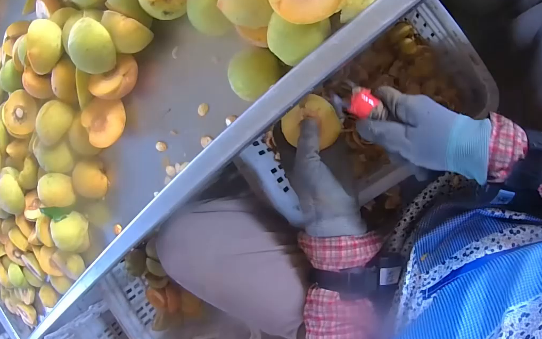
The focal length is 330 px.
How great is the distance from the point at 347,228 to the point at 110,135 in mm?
276

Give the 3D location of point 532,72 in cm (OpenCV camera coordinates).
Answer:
(28.5, -10.4, 26.4)

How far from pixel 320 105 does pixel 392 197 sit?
408mm

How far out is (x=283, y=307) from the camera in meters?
0.353

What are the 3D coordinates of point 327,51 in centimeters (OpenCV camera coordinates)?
(4.1, -8.7, 22.9)

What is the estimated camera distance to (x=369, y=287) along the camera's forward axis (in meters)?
0.338

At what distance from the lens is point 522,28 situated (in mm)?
264

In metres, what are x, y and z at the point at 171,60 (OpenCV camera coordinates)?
(-0.109, -0.115, 0.328)

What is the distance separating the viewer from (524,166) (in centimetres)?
23.4

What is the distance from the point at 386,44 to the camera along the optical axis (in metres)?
0.482

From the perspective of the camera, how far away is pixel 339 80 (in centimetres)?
54.2

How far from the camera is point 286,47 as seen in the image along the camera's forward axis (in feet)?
0.805

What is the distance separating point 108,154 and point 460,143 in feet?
1.286

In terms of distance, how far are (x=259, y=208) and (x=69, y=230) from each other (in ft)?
0.877

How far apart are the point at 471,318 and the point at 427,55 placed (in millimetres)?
395

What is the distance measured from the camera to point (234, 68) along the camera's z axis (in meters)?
0.282

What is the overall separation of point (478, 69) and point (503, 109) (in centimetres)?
6.2

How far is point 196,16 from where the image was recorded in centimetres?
27.3
